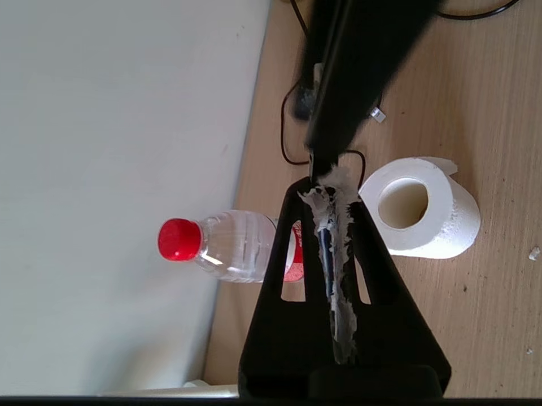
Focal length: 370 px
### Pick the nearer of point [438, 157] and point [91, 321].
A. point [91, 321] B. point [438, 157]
B. point [438, 157]

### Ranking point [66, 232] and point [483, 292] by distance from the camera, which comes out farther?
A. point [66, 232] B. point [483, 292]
A. point [66, 232]

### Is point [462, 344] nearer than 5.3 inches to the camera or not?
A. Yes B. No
B. No

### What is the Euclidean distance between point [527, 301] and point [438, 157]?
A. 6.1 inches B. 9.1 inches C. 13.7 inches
A. 6.1 inches

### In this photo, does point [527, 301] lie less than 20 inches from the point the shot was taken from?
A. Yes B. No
A. Yes

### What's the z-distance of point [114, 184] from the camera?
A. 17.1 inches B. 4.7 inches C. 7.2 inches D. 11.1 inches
A. 17.1 inches

